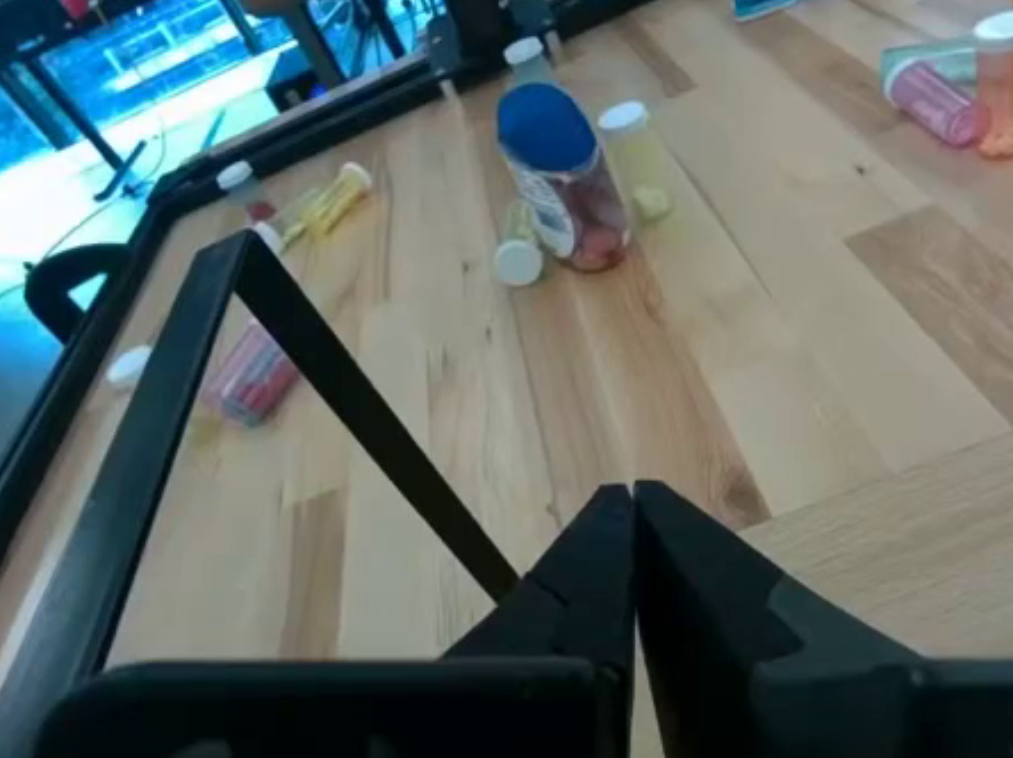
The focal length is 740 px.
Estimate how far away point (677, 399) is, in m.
0.32
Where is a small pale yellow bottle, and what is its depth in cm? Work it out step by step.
Location: (631, 142)
Endpoints: (622, 103), (657, 218)
Span in the image = √((657 - 622)² + (218 - 103)²) = 120 px
True span ≈ 6.8 cm
Distance = focal length · true span / span in the image = 740 · 6.8 / 120 = 41.9 cm
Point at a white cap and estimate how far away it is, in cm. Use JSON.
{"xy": [1011, 28], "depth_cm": 31.9}
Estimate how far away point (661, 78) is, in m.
0.55
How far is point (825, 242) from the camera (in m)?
0.36
